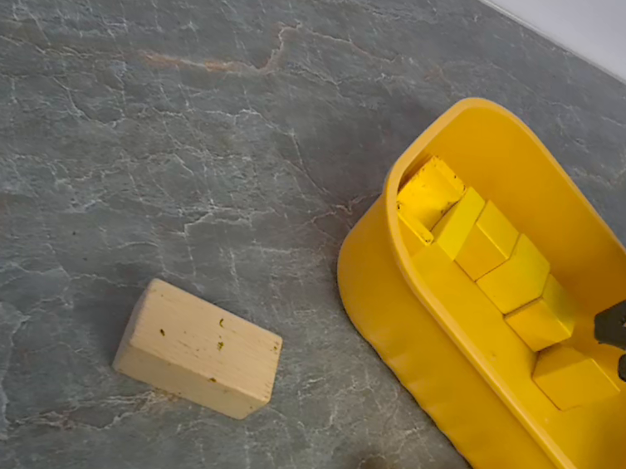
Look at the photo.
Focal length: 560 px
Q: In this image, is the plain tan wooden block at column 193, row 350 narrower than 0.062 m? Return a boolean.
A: true
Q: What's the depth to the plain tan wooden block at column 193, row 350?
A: 0.217 m or so.
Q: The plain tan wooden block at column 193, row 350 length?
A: It measures roughly 0.060 m.
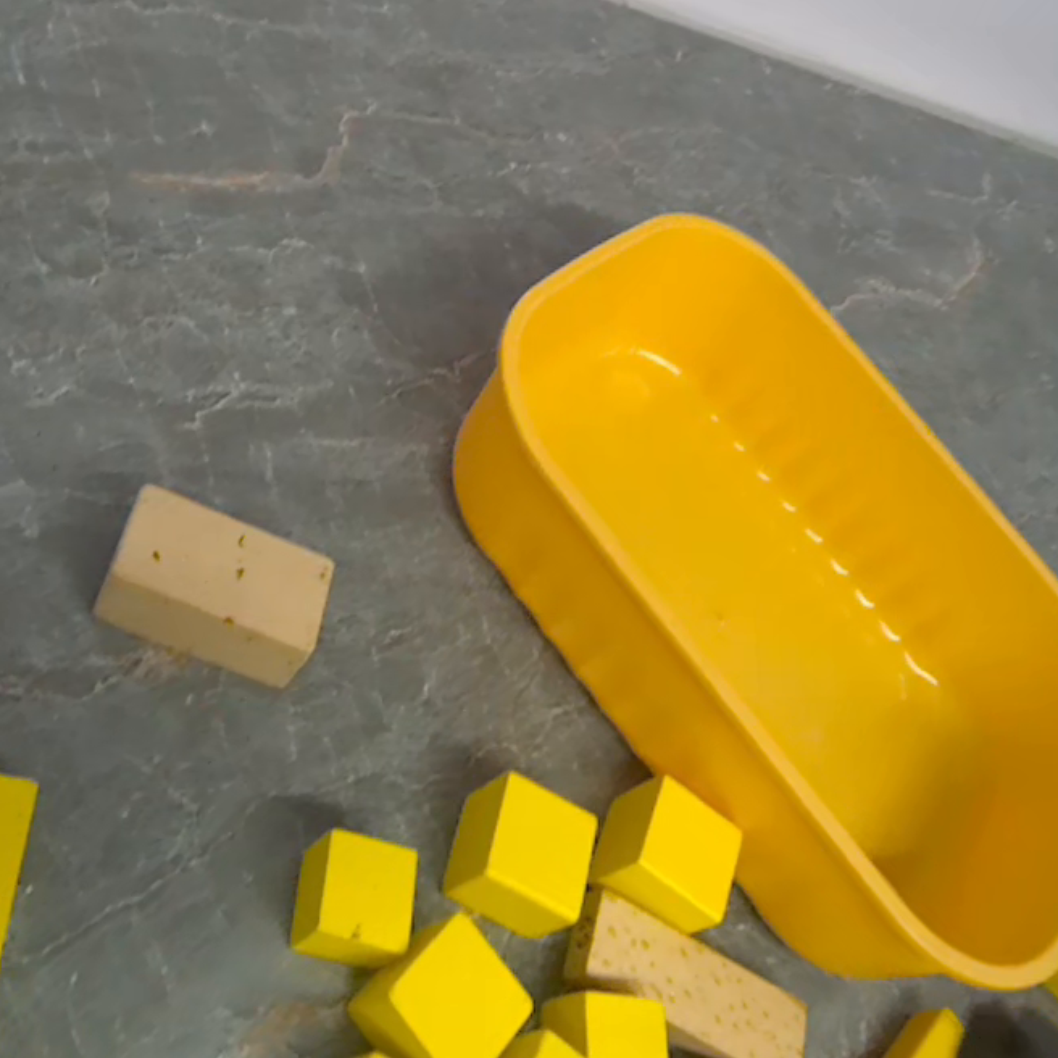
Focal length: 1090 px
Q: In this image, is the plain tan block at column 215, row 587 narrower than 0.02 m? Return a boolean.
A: false
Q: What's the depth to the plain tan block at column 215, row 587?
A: 0.301 m or so.
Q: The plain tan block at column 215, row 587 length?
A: It measures roughly 0.060 m.
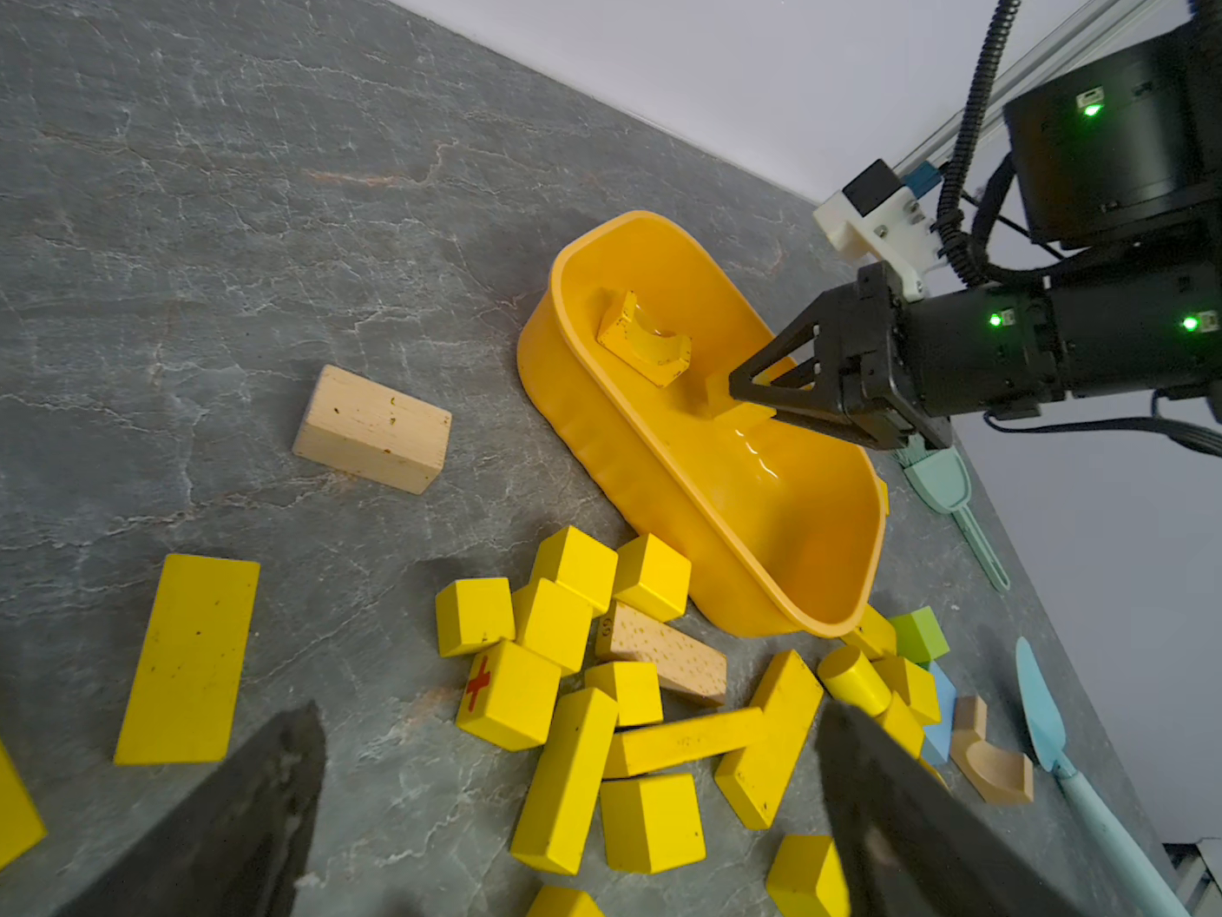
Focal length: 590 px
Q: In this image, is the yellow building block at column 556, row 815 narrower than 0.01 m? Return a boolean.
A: false
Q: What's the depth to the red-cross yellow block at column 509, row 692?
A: 0.231 m or so.
